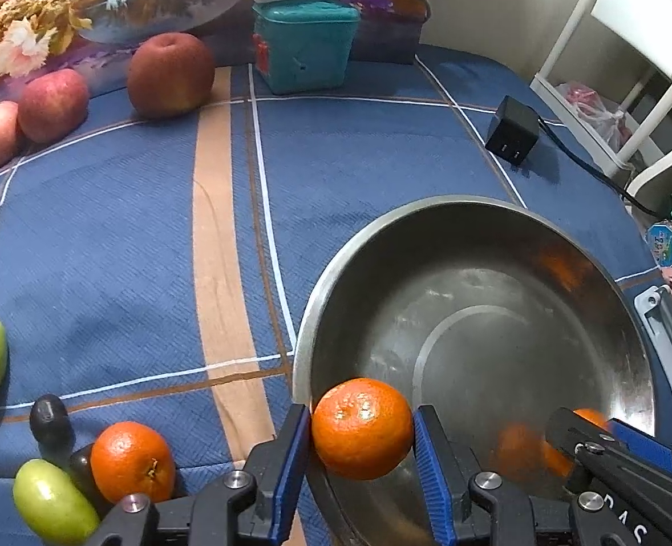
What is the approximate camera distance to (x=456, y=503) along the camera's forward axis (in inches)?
2.55

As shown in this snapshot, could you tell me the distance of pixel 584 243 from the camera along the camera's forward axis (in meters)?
0.250

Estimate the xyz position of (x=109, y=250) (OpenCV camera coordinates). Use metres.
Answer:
(-0.140, -0.018, 0.185)

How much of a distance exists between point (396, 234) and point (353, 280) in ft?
0.121

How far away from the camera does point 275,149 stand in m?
0.241

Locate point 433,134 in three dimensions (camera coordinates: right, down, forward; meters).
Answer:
(0.083, -0.123, 0.283)

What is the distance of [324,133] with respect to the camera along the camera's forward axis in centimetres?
25.9

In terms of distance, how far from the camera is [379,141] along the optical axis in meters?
0.263

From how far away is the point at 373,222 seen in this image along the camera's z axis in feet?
0.582

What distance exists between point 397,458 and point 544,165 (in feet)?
1.058

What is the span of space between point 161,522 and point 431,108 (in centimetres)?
35.7

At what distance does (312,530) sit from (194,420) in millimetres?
76

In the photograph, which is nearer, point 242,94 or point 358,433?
point 358,433

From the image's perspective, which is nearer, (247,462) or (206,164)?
(247,462)

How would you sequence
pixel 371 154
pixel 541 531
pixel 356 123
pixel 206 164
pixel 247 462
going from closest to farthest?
1. pixel 541 531
2. pixel 247 462
3. pixel 206 164
4. pixel 371 154
5. pixel 356 123

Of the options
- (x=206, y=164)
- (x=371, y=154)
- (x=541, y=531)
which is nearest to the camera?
(x=541, y=531)

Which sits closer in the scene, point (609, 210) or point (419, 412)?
point (419, 412)

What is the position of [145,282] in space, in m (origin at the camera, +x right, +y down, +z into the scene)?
(-0.106, 0.002, 0.175)

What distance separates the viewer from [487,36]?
40.7 centimetres

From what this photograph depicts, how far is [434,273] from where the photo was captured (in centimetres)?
20.4

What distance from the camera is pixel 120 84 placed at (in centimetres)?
28.0

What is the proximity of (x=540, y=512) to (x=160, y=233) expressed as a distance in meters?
0.221
